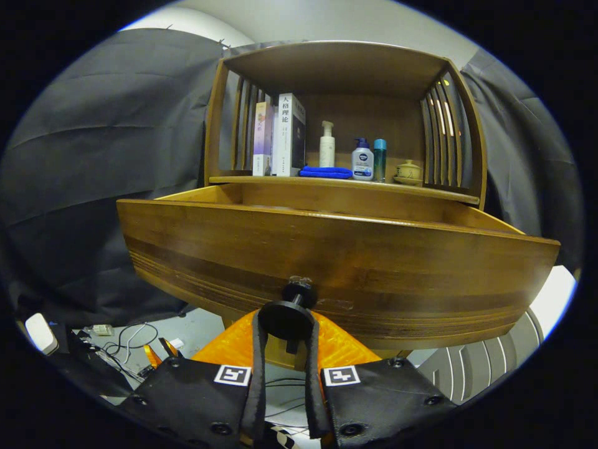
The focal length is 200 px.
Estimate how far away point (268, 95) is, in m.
0.573
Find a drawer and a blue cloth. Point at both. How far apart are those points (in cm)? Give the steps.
Drawer: at (391, 298), depth ≈ 14.8 cm
Blue cloth: at (316, 172), depth ≈ 49.1 cm
Offset in the image plane ≈ 23.8 cm
Depth offset = 49.1 - 14.8 = 34.3 cm
Distance = sqrt(offset in the image plane^2 + depth offset^2) = sqrt(23.8^2 + 34.3^2) = 41.7 cm
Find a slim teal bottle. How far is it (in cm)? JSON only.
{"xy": [380, 144], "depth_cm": 47.1}
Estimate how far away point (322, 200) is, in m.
0.406
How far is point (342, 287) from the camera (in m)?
0.156
